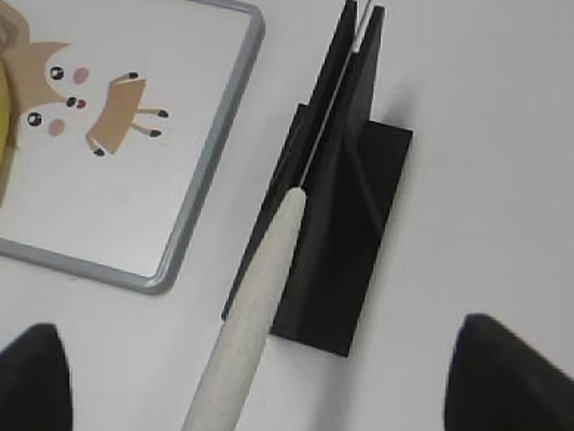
(1) If you stretched a string from the spot at x=561, y=155 straight to the black stand @ x=340, y=228, how long would it be?
Solution: 15.0 cm
(2) If you stretched a string from the spot at x=537, y=204 straight to the spot at x=298, y=250, how long would it be?
Solution: 19.7 cm
(3) If you stretched a string from the spot at x=540, y=411 straight to the spot at x=400, y=53, how long would it be?
Solution: 43.1 cm
(4) If you stretched a string from the spot at x=393, y=30 straight to the spot at x=317, y=371, how long would it be?
Solution: 24.1 cm
(5) Tell me the distance from the camera to the black stand @ x=340, y=228.
Solution: 43.2 cm
(6) i need the depth for the spot at x=298, y=250
Solution: 32.1 cm
